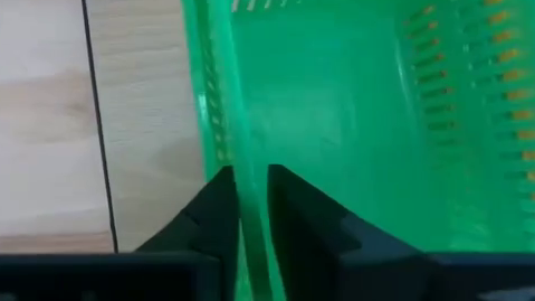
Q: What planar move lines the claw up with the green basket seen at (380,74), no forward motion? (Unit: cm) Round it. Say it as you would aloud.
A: Right by eight centimetres, then up by one centimetre
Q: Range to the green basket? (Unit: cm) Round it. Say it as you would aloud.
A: Nineteen centimetres
